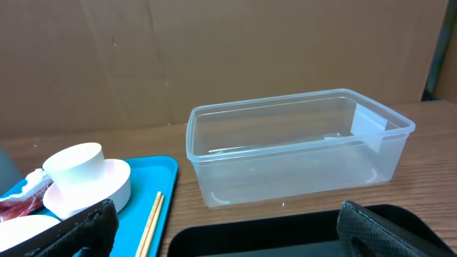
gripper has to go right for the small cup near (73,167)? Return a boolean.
false

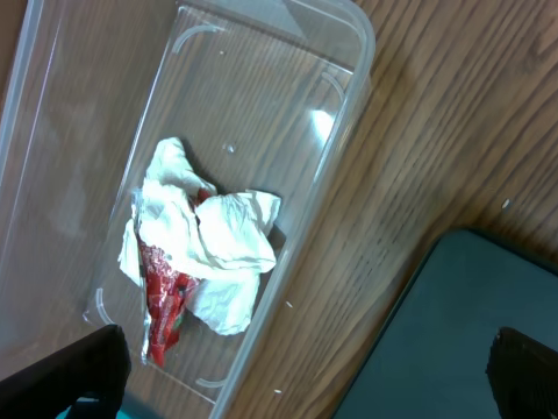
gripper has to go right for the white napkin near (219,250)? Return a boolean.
false

